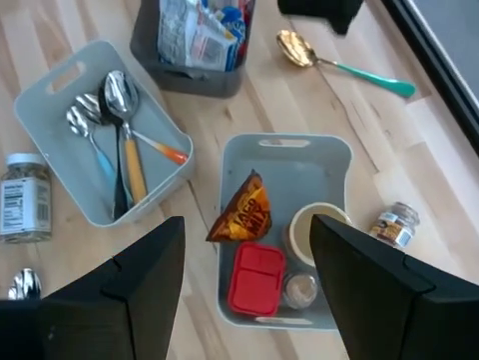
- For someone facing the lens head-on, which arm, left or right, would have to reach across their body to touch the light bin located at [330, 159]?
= right
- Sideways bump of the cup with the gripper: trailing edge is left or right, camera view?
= left
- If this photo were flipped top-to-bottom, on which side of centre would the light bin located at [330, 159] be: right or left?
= right
